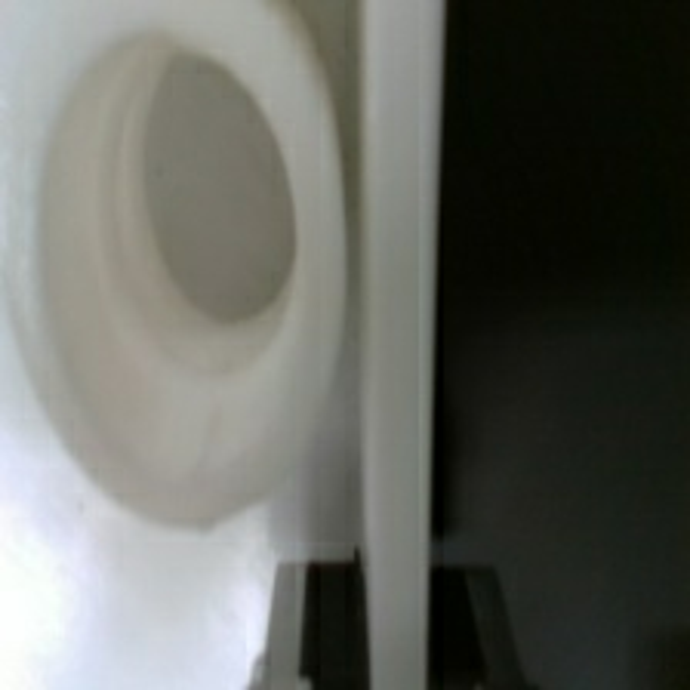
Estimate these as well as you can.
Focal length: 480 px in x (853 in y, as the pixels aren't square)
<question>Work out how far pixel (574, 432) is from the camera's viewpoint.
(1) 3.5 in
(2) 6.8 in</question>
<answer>1</answer>
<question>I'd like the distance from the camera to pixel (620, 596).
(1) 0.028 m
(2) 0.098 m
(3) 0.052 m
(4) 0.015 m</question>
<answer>2</answer>
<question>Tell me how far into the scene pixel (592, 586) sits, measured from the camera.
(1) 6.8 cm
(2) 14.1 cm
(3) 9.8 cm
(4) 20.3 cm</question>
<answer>3</answer>
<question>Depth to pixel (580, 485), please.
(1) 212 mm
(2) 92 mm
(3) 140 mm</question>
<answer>2</answer>
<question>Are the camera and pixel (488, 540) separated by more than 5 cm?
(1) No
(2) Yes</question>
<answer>2</answer>
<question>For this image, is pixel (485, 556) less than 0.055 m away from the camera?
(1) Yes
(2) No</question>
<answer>2</answer>
